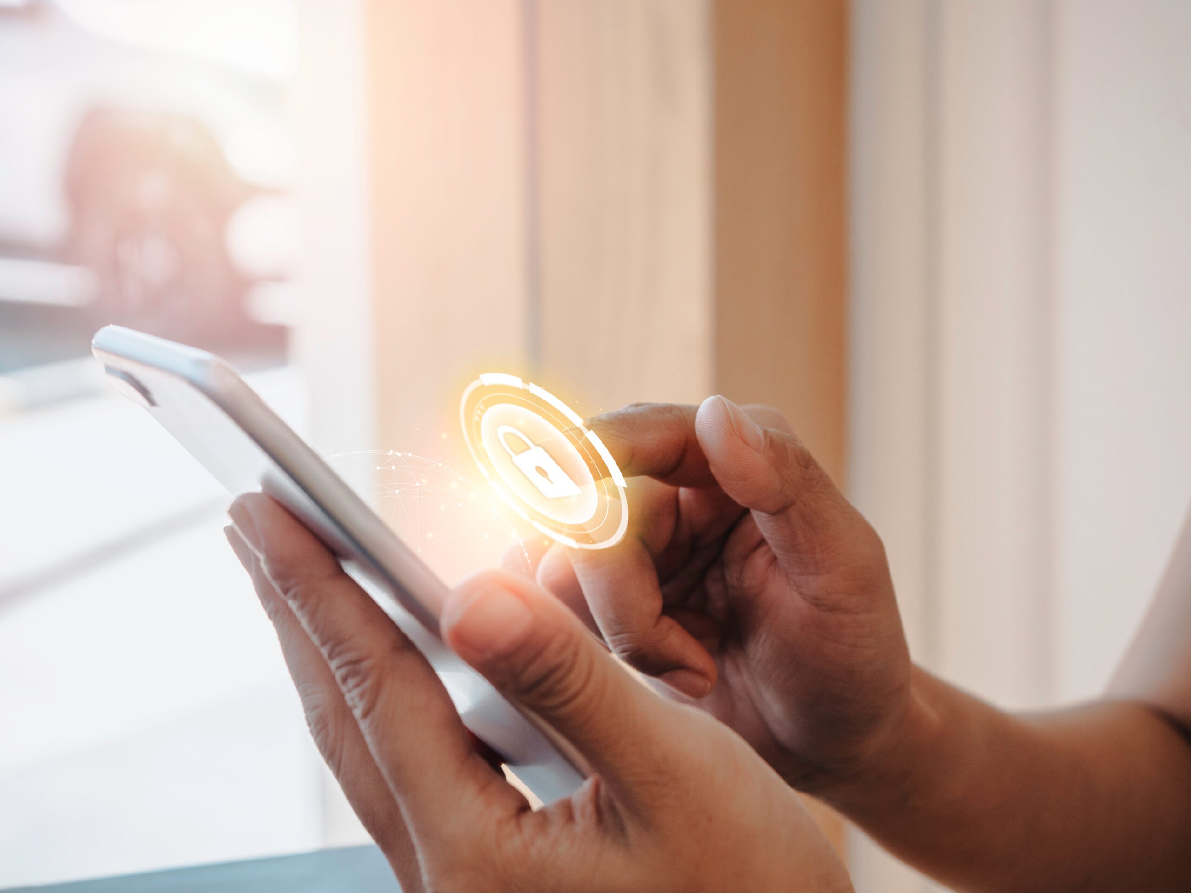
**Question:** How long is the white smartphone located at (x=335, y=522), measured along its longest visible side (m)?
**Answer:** Physically, the white smartphone located at (x=335, y=522) is about 0.145 m in length.

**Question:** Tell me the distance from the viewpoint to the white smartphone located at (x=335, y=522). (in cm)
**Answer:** Seen from the camera, the white smartphone located at (x=335, y=522) lies at a depth of 21.2 cm.

